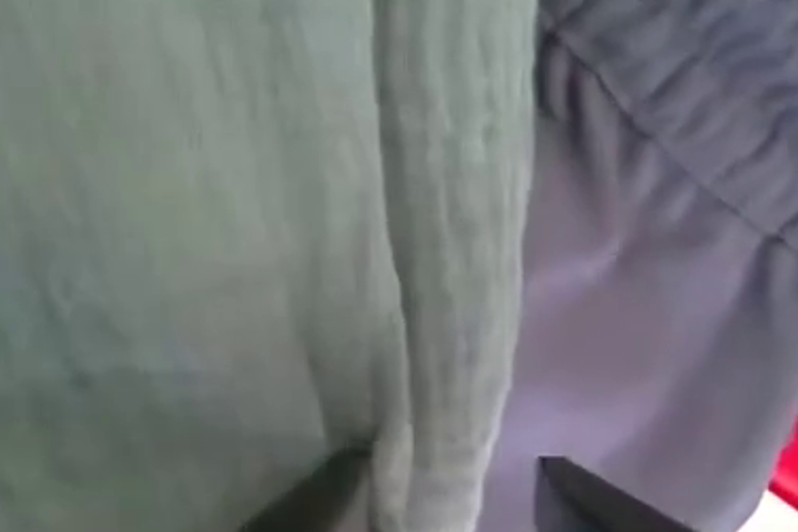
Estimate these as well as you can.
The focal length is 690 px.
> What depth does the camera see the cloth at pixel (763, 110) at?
~122 mm.
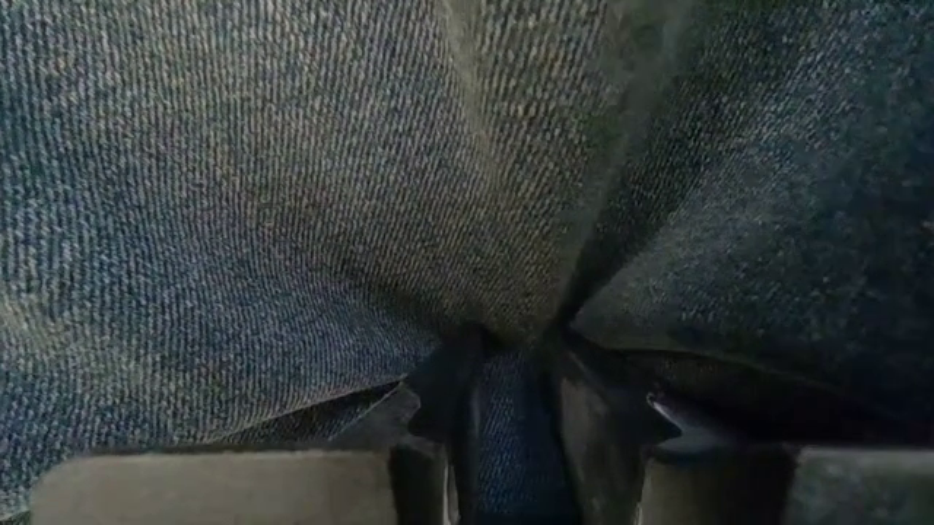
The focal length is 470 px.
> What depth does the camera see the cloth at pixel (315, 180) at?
~92 mm.
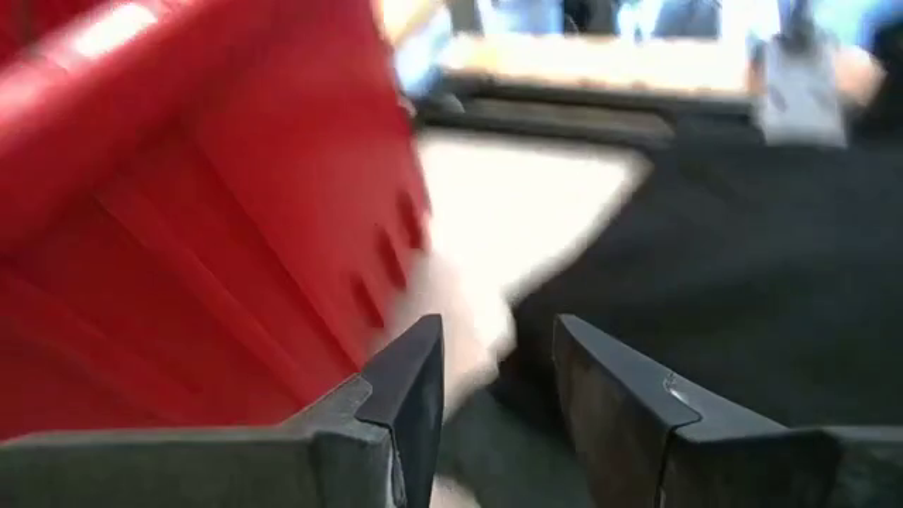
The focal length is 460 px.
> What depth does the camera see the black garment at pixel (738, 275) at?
~279 mm.
